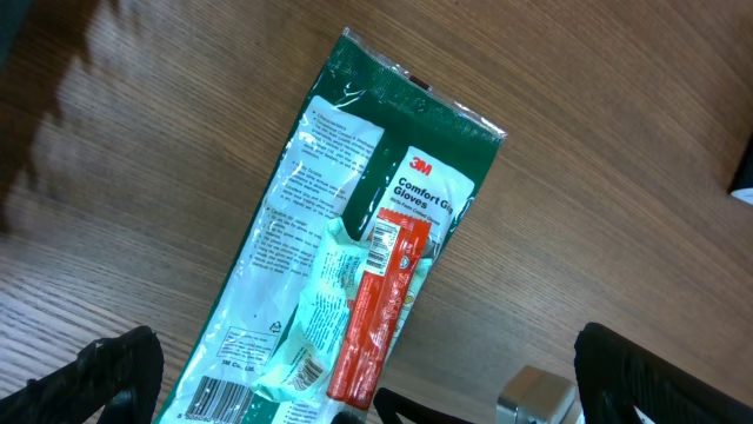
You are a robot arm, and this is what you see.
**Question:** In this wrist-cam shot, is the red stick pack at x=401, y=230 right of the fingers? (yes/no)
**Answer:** Yes

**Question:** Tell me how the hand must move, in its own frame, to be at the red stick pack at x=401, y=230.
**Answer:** Right 1.4 cm, down 3.7 cm, forward 12.8 cm

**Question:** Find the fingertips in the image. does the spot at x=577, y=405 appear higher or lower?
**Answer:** Lower

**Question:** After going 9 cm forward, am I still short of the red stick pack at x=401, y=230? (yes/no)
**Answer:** Yes

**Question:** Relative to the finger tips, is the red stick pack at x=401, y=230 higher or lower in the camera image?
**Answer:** Higher

